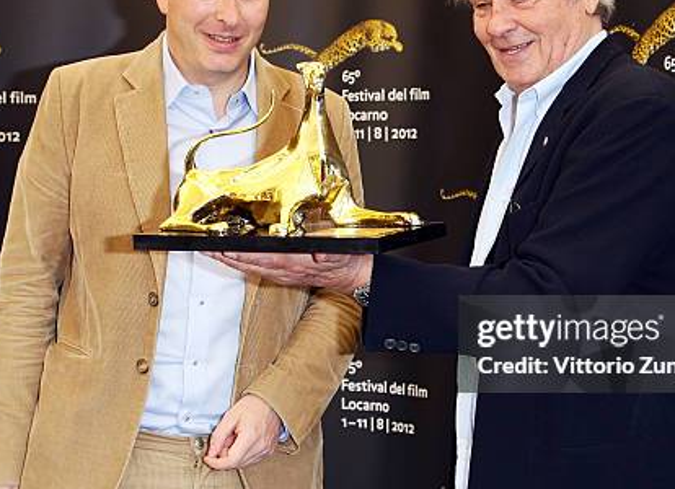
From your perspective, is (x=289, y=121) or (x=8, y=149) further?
(x=8, y=149)

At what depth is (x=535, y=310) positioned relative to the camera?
65.1 inches

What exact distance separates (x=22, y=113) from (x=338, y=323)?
1.61 meters

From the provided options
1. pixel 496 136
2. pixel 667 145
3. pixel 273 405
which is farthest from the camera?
pixel 496 136

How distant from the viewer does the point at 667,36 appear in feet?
9.97

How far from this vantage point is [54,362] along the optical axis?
2090 millimetres

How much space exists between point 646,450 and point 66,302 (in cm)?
100

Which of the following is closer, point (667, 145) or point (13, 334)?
point (667, 145)

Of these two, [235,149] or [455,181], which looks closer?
[235,149]

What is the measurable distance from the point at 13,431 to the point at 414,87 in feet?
5.47

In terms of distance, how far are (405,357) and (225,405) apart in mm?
1435

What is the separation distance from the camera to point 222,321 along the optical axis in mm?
2057

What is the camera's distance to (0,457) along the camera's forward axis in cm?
209

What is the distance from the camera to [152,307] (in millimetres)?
2028

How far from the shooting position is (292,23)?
11.3 feet

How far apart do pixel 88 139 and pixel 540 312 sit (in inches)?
33.4

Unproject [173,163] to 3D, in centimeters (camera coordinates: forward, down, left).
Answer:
(207, -14, 27)

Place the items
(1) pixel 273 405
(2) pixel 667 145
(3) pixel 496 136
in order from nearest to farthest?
(2) pixel 667 145
(1) pixel 273 405
(3) pixel 496 136

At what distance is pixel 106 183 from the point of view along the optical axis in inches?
80.9

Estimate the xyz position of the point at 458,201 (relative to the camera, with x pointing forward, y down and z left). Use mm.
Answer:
(3362, -118, -331)

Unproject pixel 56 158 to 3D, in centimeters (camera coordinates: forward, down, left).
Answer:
(209, -14, 47)

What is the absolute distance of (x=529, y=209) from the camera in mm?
1740

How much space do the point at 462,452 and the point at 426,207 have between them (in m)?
1.56
